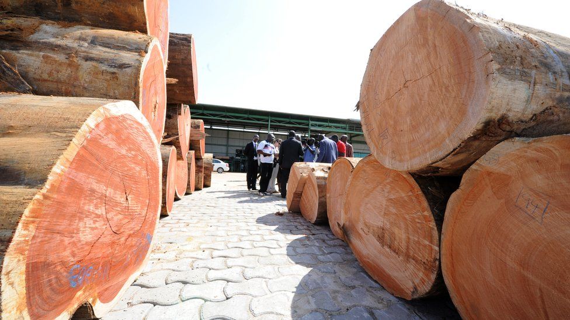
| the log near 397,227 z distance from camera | 2.58 m. |
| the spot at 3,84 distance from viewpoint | 2.45 m. |
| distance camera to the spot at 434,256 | 2.28 m. |
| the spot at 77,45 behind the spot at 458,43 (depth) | 0.63 m. |
